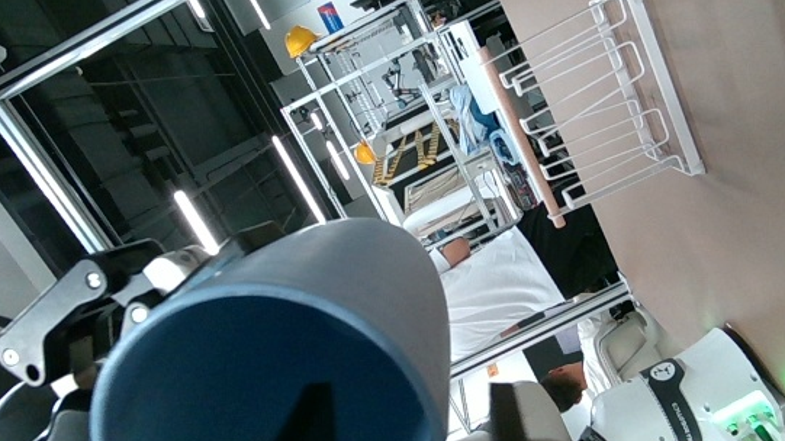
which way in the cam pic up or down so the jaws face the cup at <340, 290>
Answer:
up
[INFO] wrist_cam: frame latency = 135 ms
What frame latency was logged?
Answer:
The logged frame latency was 135 ms.
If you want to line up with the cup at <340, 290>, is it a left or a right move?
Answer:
left
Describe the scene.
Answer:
The view is tilted and shows an indoor workspace, with a large grey-blue cylindrical object held close to the camera. Behind it are metal shelves with yellow hard hats, a white rack and dark glass reflecting strip lights. People in light tops are partly visible, along with a white machine at the lower right.
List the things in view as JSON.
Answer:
["grey-blue cylindrical object", "gripper parts", "metal shelves", "yellow hard hats", "white wire rack", "strip lights", "dark glass panels", "people in light tops", "white machine with a black band"]
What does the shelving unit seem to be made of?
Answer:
It seems to be made of metal, with white or silver bars.
